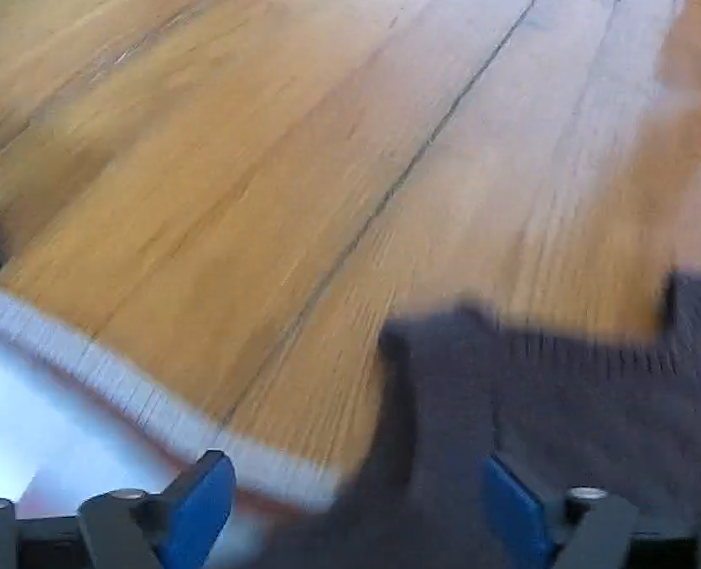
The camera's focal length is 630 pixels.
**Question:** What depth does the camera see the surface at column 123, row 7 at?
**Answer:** Estimated at 40.6 centimeters.

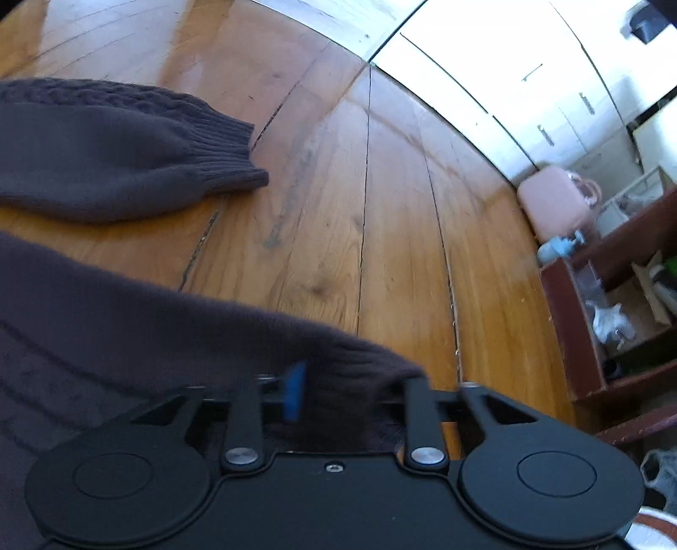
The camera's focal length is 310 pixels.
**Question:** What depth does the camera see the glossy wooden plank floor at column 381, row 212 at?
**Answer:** Estimated at 40.8 centimeters.

